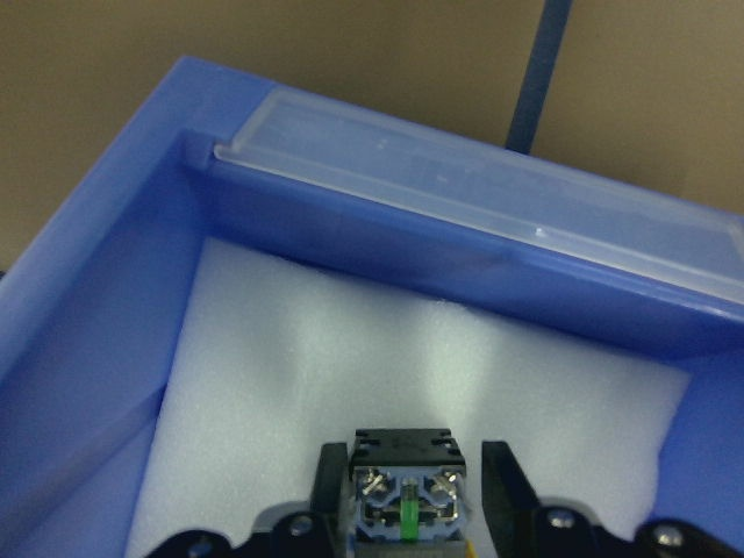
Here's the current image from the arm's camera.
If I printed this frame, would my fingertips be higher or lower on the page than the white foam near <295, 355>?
lower

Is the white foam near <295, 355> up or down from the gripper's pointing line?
up

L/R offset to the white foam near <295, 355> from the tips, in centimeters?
3.8 to the left

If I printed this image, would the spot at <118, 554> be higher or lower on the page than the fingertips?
lower

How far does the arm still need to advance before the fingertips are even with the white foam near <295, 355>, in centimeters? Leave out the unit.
2.3

